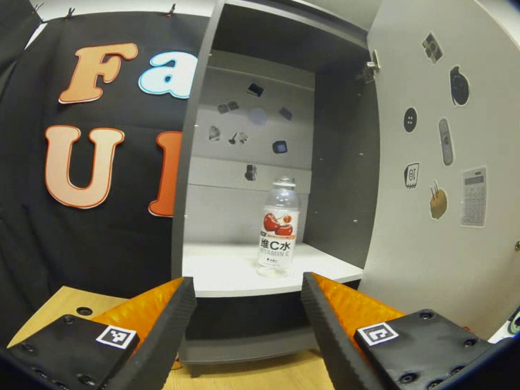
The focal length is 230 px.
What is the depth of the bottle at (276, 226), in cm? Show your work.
True span ≈ 6.2 cm
Edge pixels: (262, 225), (297, 228)
Span in pixels = √((297 - 262)² + (228 - 225)²) = 35 px
Depth = focal length × true span / span in pixels = 230 × 6.2 / 35 = 40.7 cm
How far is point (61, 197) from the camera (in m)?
0.635
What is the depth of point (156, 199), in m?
0.730
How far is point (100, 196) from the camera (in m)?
0.680
